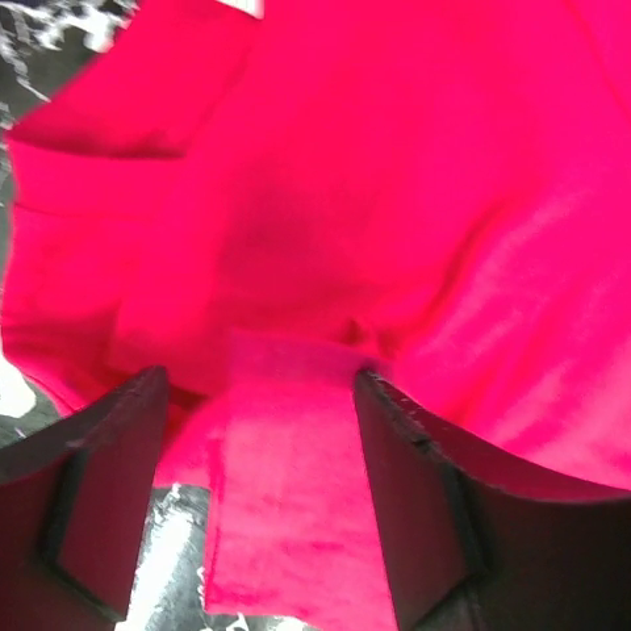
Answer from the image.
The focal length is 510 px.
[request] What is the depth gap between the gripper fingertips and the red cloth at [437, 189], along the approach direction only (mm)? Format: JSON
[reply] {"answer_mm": 60}
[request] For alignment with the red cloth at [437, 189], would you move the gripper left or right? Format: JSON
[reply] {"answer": "right"}
